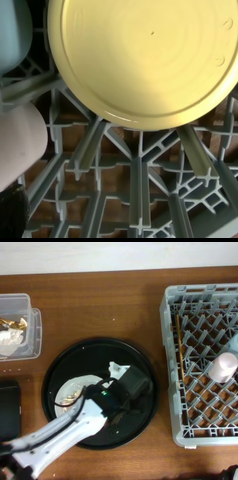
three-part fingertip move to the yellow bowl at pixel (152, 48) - 1 cm right, 5 cm up, 4 cm forward.
